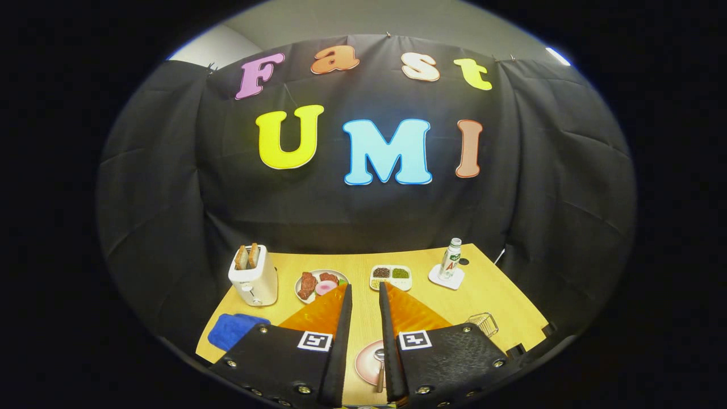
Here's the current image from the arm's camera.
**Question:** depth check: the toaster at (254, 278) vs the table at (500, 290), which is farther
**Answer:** The table, it's more distant.

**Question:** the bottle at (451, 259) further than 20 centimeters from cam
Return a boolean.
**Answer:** True

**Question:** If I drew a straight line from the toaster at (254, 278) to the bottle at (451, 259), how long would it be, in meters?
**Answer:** Looks like 0.652 meters.

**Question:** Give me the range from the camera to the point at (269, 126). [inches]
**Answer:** The camera is 23.0 inches from the point at (269, 126).

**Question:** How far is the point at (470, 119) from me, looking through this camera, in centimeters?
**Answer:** Maybe 62.8 centimeters.

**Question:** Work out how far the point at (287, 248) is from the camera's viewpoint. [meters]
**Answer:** The depth is 0.782 meters.

